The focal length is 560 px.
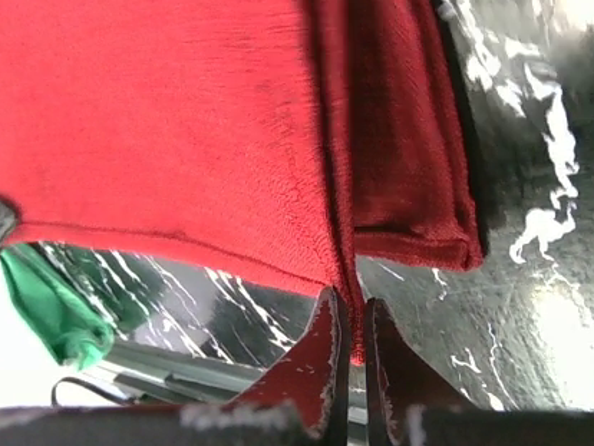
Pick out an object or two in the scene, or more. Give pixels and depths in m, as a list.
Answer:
- folded layers (403, 161): 0.141 m

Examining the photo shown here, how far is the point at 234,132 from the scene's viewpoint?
172 mm

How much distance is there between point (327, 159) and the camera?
0.150 m

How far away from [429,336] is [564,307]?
57 mm

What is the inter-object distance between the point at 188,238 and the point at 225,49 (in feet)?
0.301

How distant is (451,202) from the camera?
137mm

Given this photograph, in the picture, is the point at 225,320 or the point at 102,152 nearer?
the point at 102,152

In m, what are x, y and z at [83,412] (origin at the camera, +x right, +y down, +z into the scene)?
(-0.013, 0.012, 0.036)

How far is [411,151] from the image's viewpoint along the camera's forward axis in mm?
138

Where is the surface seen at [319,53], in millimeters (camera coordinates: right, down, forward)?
(6, -41, 137)

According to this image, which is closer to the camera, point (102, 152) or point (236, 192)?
point (236, 192)

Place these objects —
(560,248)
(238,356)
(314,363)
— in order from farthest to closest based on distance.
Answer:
(238,356)
(560,248)
(314,363)

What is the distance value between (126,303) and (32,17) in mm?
234

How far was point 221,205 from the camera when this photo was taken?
0.648 feet

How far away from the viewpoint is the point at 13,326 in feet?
1.726

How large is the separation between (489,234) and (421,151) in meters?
0.030

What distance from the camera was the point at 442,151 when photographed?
13.1 centimetres

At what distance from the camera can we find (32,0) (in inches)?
8.22
